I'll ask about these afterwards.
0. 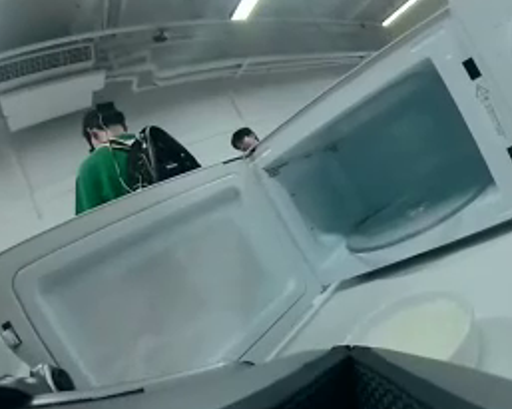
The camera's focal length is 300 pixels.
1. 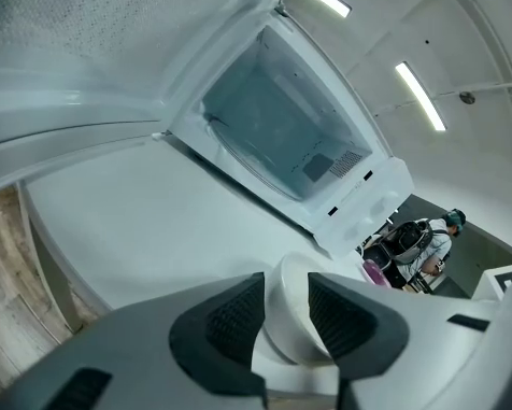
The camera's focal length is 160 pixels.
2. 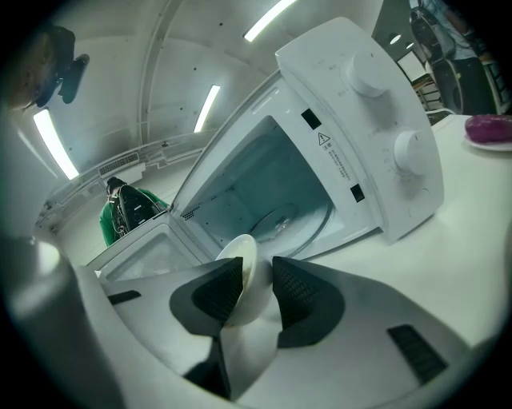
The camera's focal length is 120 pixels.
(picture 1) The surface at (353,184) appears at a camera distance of 1 foot.
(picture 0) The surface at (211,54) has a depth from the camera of 12 feet.
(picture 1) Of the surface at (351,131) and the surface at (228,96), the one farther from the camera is the surface at (228,96).
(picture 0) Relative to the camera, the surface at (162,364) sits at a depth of 1 foot.
